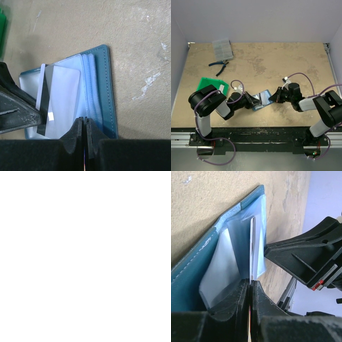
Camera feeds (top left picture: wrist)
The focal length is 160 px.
[request] what's the forward distance to the credit card @ (x=64, y=96) from the fingertips along the approach axis
[reply] 3.1 cm.
[request] The card holder @ (x=106, y=89) on the left side of the tool? Answer yes or no.
[reply] No.
[request] Sideways move to line up with the credit card @ (x=64, y=96), please.
[reply] 2.4 cm to the left.
[request] How far must I push the gripper forward so the fingertips line up with the card holder @ (x=106, y=89)?
[reply] 1.4 cm.
